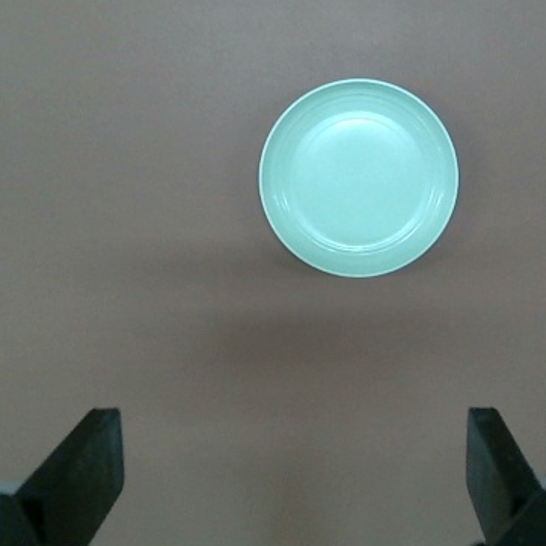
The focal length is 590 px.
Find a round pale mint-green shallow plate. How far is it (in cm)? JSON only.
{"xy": [356, 169], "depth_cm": 59.8}
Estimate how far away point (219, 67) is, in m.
0.585
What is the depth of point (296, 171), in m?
0.595
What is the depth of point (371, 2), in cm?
58.0
